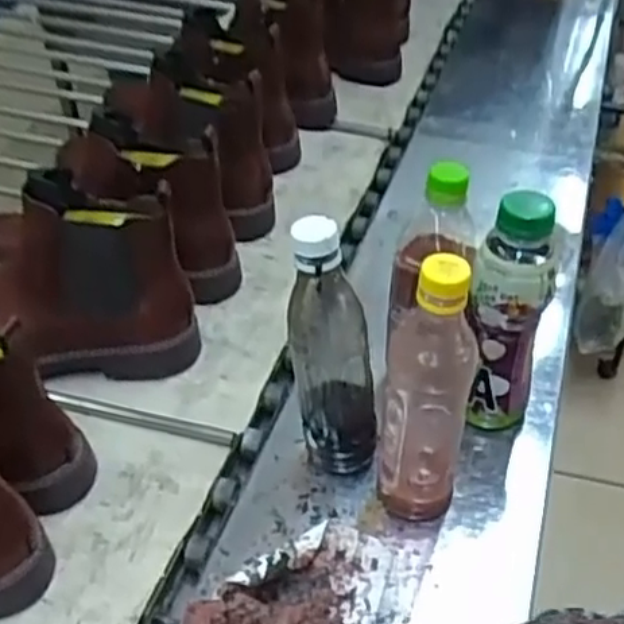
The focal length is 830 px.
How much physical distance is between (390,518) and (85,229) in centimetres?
33.7

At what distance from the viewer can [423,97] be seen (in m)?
1.20

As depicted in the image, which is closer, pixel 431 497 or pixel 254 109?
pixel 431 497

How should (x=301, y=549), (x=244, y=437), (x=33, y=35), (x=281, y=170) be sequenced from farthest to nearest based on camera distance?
1. (x=33, y=35)
2. (x=281, y=170)
3. (x=244, y=437)
4. (x=301, y=549)

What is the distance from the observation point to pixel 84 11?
147.8 cm

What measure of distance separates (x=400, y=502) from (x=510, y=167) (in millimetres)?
699

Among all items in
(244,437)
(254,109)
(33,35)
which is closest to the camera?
(244,437)

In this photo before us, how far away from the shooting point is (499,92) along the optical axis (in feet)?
4.00

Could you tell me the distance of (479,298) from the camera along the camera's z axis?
0.60 meters

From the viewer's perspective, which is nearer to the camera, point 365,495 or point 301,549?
point 301,549

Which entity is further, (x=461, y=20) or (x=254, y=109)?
(x=461, y=20)

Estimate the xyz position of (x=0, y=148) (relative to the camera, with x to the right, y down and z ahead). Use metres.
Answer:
(-0.378, -0.195, 1.095)

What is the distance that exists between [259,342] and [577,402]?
1157 millimetres

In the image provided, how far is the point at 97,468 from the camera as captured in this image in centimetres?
68.7

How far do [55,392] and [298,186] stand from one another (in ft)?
1.33

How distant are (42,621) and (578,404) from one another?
1.41 metres

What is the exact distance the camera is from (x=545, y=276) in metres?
0.58

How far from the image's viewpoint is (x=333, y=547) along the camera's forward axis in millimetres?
574

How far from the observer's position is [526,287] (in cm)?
58.3

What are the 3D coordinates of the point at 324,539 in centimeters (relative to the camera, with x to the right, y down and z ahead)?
(0.8, 16.2, 57.6)

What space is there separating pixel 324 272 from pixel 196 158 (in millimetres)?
304

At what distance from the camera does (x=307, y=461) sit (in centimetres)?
64.7

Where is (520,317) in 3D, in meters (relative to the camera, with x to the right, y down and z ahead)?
(0.154, 0.004, 0.598)
